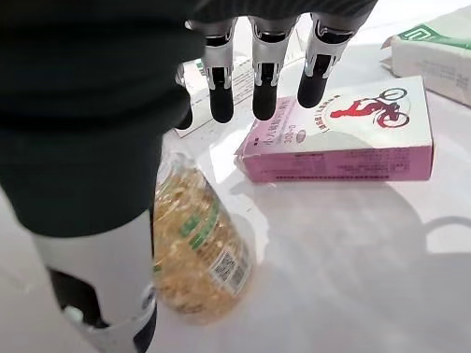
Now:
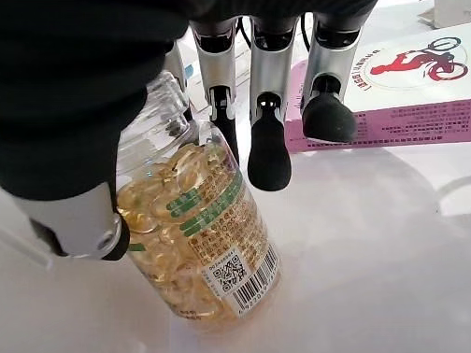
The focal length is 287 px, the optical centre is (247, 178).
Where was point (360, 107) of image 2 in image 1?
[319, 147]
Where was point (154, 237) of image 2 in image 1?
moved
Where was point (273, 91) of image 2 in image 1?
moved
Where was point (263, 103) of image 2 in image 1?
moved
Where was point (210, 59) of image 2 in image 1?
moved
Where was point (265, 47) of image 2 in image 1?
moved
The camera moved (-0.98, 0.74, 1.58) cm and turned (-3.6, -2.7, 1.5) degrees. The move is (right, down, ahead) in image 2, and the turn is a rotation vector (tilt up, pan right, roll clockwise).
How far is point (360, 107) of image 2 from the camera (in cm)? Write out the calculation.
In image 1: (319, 147)
Lens distortion: small
With the camera's turn undone = (319, 147) rotated by (3.6, 2.7, -1.5) degrees = (333, 126)
Disparity in x = 333 - 360 = -27 px
Pixels from centre = 333 - 247 = 86 px
Depth = (focal length * move right - pixels from centre * move ahead) / disparity = (287 * (-0.98) - 86 * 1.58) / (-27) = (-281.26 - 135.88) / (-27) = -417.14 / (-27) = 15.4 cm
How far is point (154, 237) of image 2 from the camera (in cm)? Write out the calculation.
In image 1: it moved, so can't triangulate
Estimated depth: about 9.6 cm
